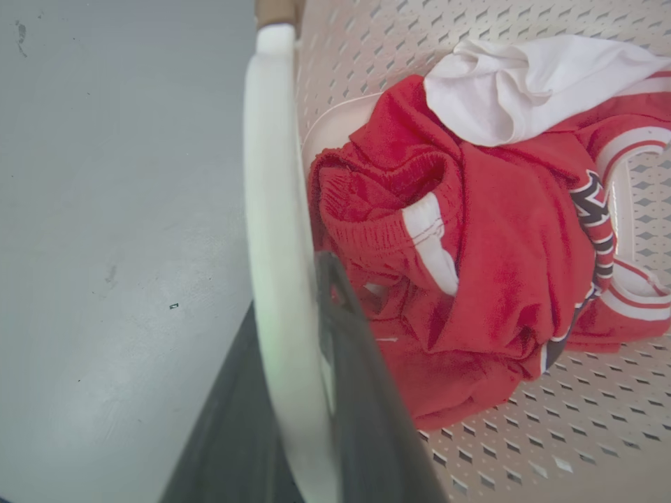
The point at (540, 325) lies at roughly 21.6 cm from the camera.
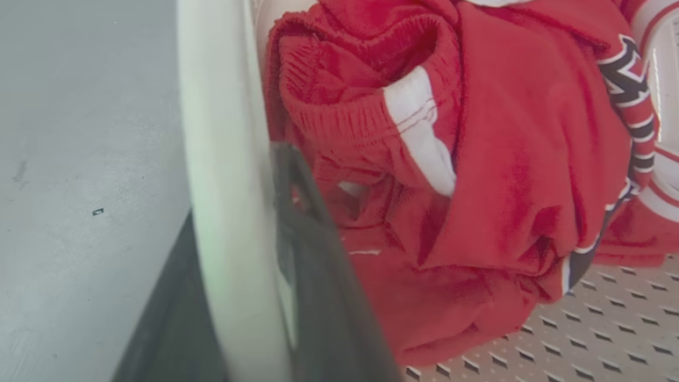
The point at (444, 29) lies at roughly 22.4 cm from the camera.
